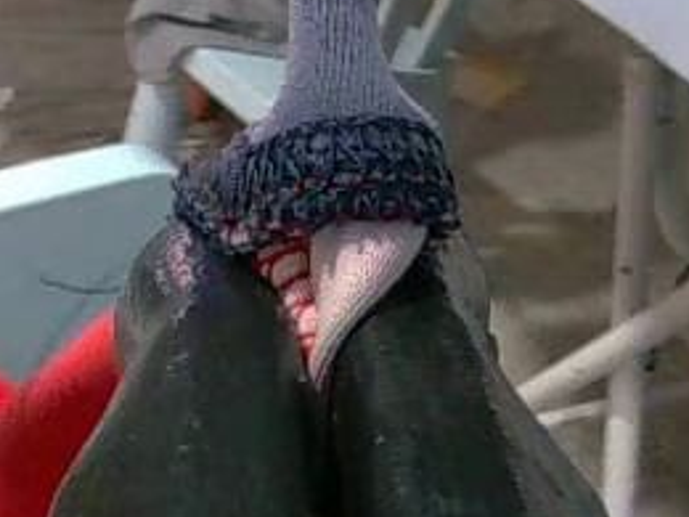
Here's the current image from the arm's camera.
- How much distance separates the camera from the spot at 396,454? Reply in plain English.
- Along the camera's viewing axis, the spot at 396,454 is 6.4 centimeters out.
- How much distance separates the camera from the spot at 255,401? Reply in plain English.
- Along the camera's viewing axis, the spot at 255,401 is 6.6 centimeters out.
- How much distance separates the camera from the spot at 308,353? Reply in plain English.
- Along the camera's viewing axis, the spot at 308,353 is 7.3 centimeters out.
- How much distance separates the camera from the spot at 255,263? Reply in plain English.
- Along the camera's viewing axis, the spot at 255,263 is 7.7 centimeters out.
